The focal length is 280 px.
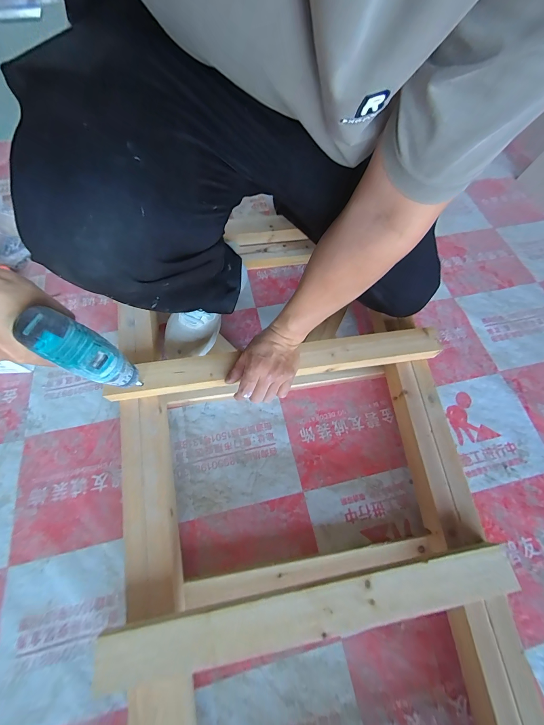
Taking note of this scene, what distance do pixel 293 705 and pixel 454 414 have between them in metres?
0.544

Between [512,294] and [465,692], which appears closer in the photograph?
[465,692]

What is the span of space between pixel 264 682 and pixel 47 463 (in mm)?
500

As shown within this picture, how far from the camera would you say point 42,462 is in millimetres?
515

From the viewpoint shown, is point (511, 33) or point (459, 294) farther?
point (459, 294)

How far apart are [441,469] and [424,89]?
482mm

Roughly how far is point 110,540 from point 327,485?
383 millimetres

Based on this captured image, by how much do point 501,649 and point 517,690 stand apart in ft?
0.128

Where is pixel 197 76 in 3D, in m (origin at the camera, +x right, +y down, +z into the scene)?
(-0.069, -0.265, 0.261)

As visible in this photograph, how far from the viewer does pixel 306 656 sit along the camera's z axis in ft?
1.368

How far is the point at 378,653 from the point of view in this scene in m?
0.423

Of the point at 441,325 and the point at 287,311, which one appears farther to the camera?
the point at 441,325

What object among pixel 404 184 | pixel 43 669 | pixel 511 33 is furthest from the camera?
pixel 43 669

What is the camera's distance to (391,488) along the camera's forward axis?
0.518 m

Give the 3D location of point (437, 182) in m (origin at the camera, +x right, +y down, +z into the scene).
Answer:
(0.134, -0.146, 0.228)

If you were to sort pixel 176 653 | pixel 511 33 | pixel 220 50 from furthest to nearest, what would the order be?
pixel 176 653
pixel 220 50
pixel 511 33

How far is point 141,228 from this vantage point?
19.5 cm

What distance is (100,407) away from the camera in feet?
1.850

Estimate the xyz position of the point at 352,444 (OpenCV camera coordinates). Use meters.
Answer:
(0.157, 0.160, 0.548)

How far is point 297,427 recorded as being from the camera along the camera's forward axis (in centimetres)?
56.1

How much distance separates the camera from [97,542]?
469mm

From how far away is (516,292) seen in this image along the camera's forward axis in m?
0.700

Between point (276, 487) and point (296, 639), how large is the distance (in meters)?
0.207
